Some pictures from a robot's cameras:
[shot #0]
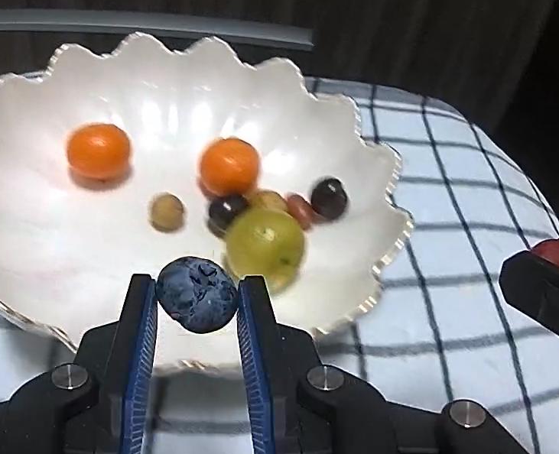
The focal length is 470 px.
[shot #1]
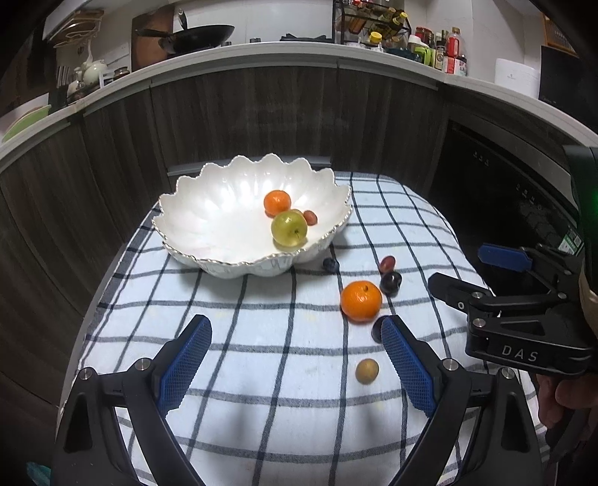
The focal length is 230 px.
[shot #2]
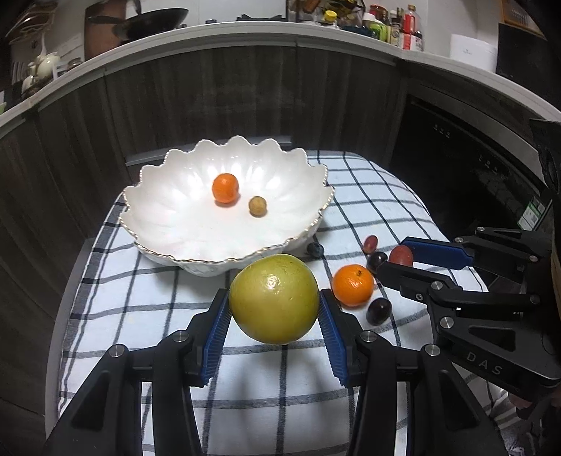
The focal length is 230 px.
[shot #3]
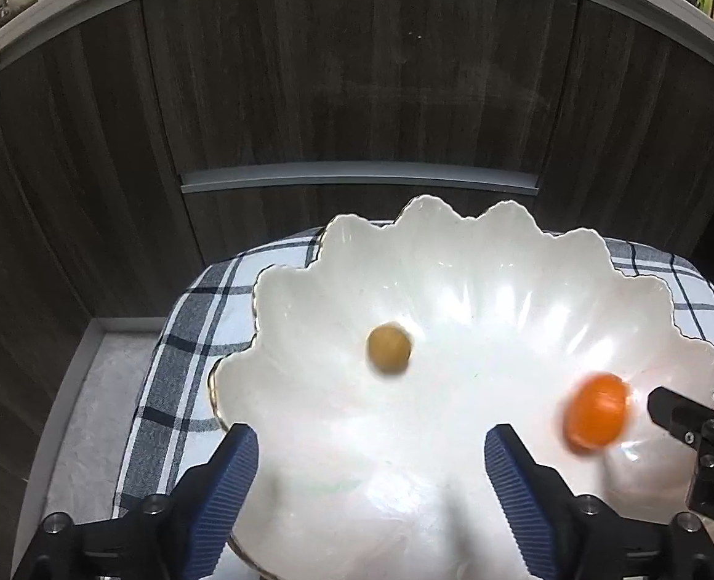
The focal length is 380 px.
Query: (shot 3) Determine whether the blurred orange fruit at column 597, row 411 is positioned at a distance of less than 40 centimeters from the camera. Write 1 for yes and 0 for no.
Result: 1
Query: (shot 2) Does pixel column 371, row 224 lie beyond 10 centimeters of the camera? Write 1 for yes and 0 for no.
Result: 1
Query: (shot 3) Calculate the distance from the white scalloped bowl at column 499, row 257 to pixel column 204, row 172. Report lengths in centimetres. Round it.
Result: Looks like 49 centimeters.
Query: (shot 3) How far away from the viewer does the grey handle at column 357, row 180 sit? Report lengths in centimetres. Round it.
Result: Roughly 56 centimeters from the viewpoint.
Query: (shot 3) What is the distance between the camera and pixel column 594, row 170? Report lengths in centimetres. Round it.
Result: I'd estimate 52 centimeters.
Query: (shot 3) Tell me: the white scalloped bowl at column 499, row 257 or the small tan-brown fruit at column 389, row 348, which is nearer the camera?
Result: The small tan-brown fruit is closer to the camera.
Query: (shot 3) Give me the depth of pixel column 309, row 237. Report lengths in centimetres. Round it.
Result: 33 centimeters, roughly.
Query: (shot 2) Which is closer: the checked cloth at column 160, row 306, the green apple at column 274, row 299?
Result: That would be the green apple.
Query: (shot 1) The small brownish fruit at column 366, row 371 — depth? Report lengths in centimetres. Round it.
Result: I'd say 18 centimeters.
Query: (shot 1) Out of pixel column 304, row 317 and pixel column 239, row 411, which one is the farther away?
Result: Farther: pixel column 304, row 317
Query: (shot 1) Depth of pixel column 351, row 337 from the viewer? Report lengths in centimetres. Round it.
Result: Around 22 centimeters.
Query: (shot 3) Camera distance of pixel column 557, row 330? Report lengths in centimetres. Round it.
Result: Approximately 24 centimeters.
